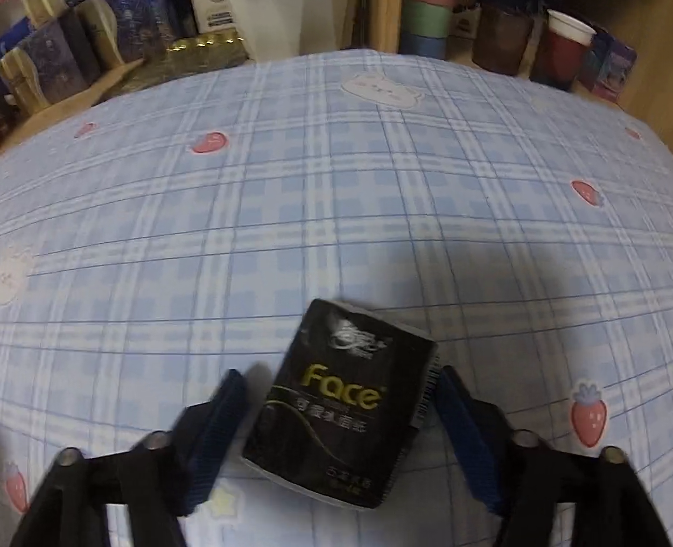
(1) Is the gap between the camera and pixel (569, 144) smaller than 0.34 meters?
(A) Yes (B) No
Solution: (A)
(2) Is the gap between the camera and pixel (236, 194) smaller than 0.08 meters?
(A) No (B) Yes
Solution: (A)
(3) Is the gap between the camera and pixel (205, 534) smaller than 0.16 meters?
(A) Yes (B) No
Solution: (A)
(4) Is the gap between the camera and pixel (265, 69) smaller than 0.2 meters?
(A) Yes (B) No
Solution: (B)
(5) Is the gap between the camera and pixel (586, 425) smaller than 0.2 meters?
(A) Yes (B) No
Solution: (A)
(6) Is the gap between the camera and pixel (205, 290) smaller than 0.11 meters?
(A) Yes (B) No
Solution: (B)
